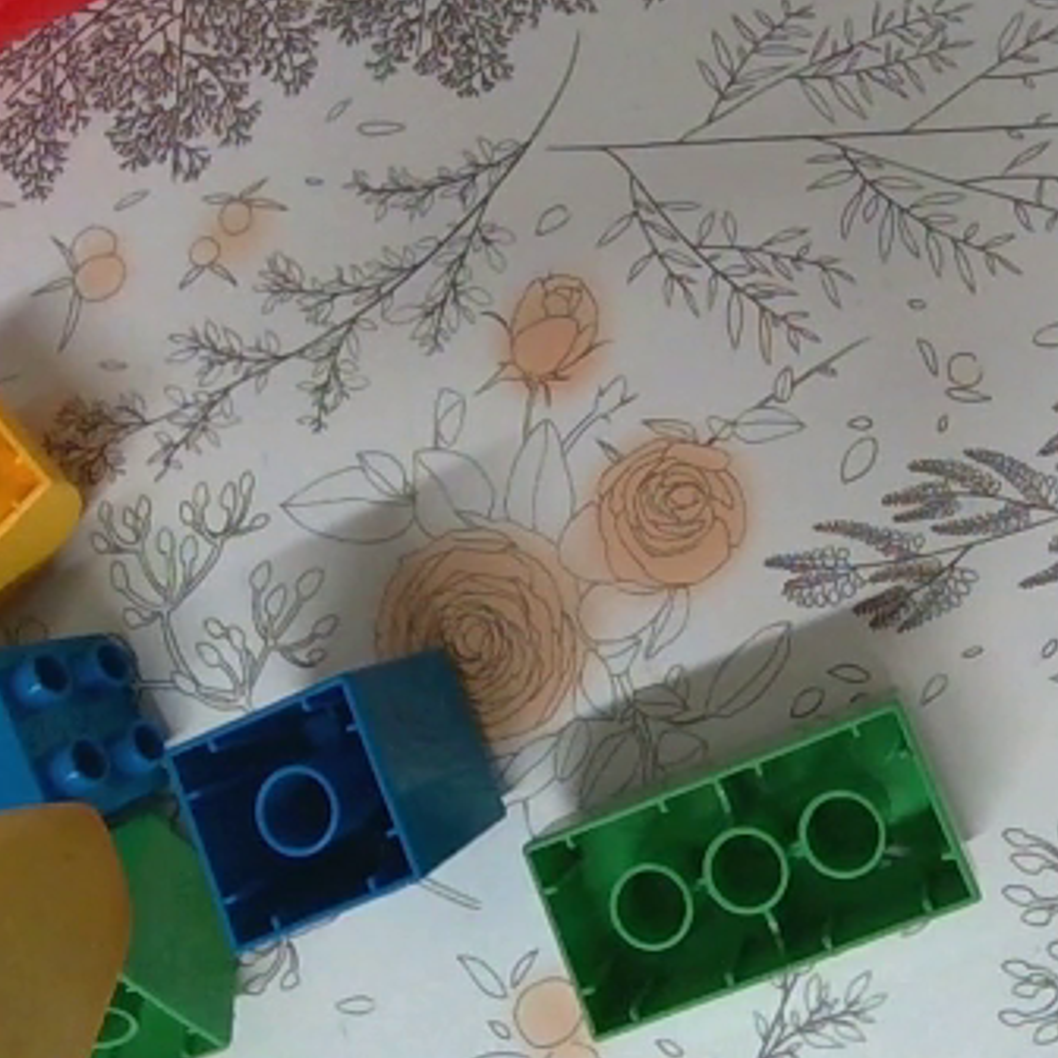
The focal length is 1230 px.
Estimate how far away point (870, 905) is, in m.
0.19
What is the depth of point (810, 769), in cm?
19.6
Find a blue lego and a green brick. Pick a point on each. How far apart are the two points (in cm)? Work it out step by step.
Blue lego: pixel (325, 801), depth ≈ 18.8 cm
Green brick: pixel (788, 858), depth ≈ 19.3 cm
Offset in the image plane ≈ 7.2 cm
Depth offset = 19.3 - 18.8 = 0.5 cm
Straight-line distance = √(offset in the image plane² + depth offset²) = √(7.2² + 0.5²) = 7.2 cm
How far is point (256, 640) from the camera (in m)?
0.23
